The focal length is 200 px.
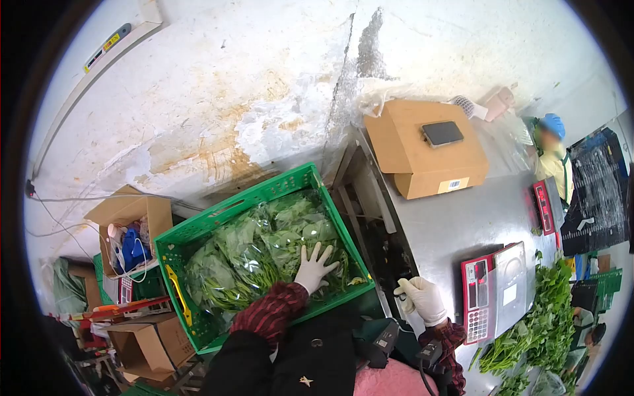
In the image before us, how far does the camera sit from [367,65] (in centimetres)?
41.2

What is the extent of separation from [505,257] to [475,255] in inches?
4.95

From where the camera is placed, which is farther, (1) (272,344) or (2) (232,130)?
(2) (232,130)

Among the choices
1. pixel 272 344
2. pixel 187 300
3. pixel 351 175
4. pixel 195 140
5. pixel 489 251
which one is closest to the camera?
pixel 272 344

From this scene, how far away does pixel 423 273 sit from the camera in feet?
1.755

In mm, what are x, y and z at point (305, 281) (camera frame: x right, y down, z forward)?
(-84, 205, 539)

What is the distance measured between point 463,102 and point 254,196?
0.873 meters

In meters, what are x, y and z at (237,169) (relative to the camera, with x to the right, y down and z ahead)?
(-0.373, -0.148, 0.701)

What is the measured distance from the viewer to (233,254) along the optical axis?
60.9cm

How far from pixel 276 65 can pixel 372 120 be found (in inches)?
12.40

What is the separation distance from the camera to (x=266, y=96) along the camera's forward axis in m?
0.420

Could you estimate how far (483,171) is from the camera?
0.579 meters

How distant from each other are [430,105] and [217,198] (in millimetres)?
1001

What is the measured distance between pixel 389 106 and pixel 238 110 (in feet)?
1.381

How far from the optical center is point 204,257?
589 mm

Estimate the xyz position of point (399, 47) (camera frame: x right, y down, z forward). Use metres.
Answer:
(0.157, -0.393, 0.361)

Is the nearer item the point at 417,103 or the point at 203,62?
the point at 203,62

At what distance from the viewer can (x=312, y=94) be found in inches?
18.65

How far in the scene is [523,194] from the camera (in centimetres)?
69.7

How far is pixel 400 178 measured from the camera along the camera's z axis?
0.530 m

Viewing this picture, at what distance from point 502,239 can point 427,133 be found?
55.2 centimetres

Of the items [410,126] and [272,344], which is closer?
[272,344]

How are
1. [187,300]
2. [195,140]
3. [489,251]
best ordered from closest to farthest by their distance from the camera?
[195,140] → [187,300] → [489,251]
